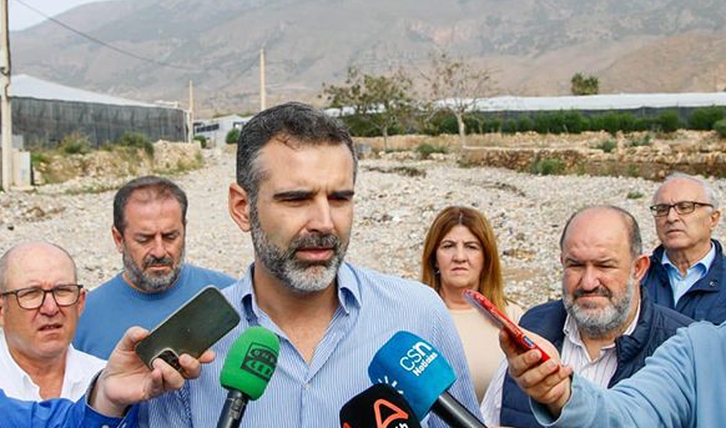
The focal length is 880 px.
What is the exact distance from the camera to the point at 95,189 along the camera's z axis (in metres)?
27.2

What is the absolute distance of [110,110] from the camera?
44871mm

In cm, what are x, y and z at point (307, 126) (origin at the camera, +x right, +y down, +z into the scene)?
(-16, -25, 247)

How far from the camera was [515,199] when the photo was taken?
76.1 feet

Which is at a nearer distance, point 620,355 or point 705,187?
point 620,355

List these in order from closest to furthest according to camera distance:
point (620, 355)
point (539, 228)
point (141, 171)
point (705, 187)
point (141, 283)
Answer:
1. point (620, 355)
2. point (141, 283)
3. point (705, 187)
4. point (539, 228)
5. point (141, 171)

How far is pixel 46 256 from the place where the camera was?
3.71 metres

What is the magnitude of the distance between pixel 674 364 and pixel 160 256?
9.21 ft

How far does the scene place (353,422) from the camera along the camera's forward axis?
6.91 ft

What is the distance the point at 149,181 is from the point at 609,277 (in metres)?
2.57

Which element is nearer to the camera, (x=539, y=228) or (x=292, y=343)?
(x=292, y=343)

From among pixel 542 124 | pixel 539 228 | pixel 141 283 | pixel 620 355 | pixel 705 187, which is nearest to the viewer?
pixel 620 355

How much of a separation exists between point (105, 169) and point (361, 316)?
1217 inches

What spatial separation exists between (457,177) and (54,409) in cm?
2938

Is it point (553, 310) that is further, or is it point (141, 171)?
point (141, 171)

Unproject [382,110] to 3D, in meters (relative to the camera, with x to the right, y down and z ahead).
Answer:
(1.31, -7.00, 59.18)

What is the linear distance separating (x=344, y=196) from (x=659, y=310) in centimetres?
171

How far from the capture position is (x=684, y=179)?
5428mm

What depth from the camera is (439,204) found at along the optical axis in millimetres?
21991

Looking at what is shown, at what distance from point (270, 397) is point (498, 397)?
140 centimetres

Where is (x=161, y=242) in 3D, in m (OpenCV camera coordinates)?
(-1.06, 0.15, 4.62)

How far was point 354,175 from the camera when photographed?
2.60m

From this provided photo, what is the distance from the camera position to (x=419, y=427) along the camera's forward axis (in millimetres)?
2051
